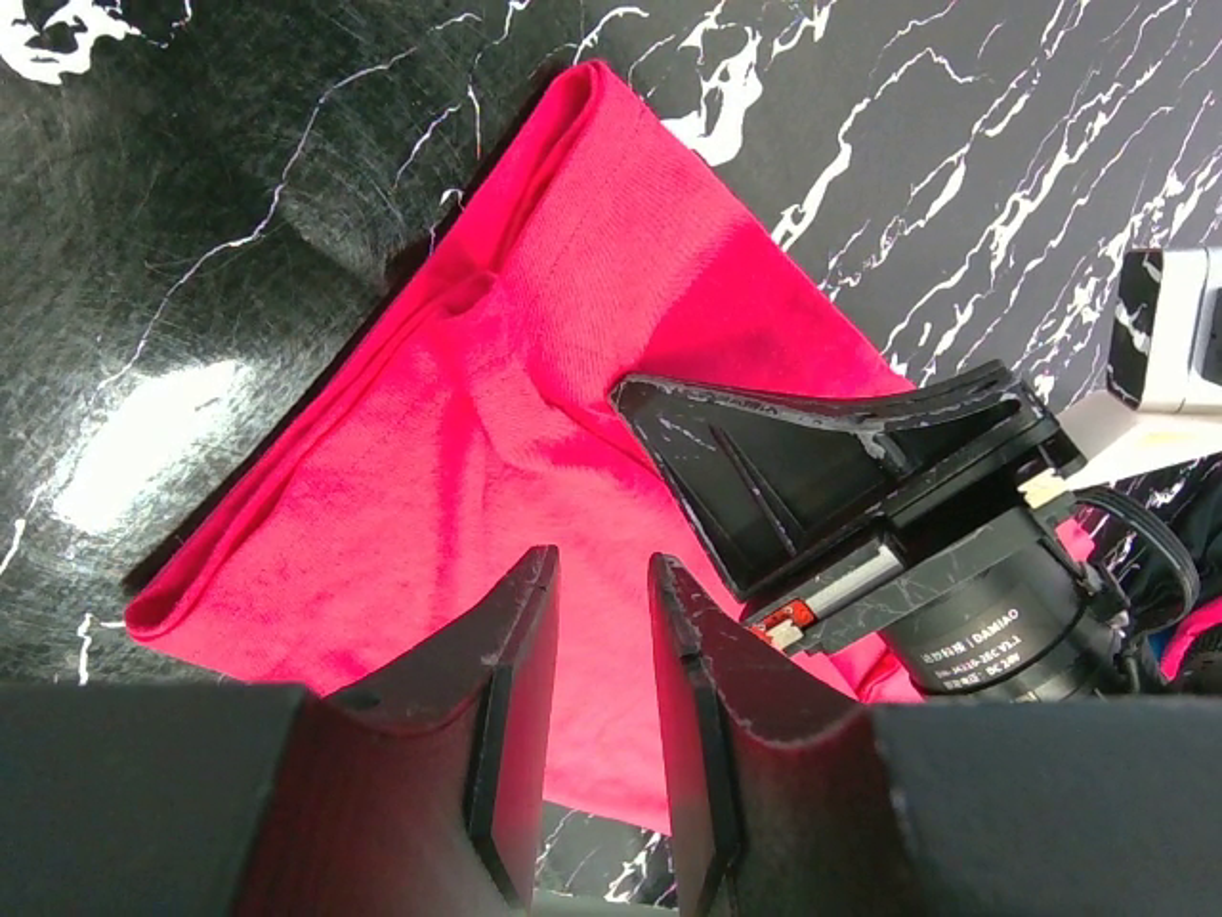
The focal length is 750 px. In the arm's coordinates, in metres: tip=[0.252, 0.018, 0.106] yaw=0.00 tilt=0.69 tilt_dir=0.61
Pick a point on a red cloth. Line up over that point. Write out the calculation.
Red cloth: pixel (464, 444)
Going straight down, the gripper lands at: (431, 404)
Offset right in the image ≈ 0.009 m
Offset up in the image ≈ -0.016 m
Image right, in the arm's axes = (cos(yaw), sin(yaw)) = (cos(0.00), sin(0.00)) = (1.000, 0.000)
Image up, in the arm's axes = (-sin(yaw), cos(yaw)) = (0.000, 1.000)
Move = offset right × image right + offset up × image up = 0.009 × (1.000, 0.000) + (-0.016) × (0.000, 1.000) = (0.009, -0.016) m
Target = tip + move = (0.252, 0.018) + (0.009, -0.016) = (0.261, 0.002) m
Length of the move = √(0.009² + (-0.016)²) = 0.018 m
Already lined up (within 0.02 m)? 0.018 < 0.02, so yes
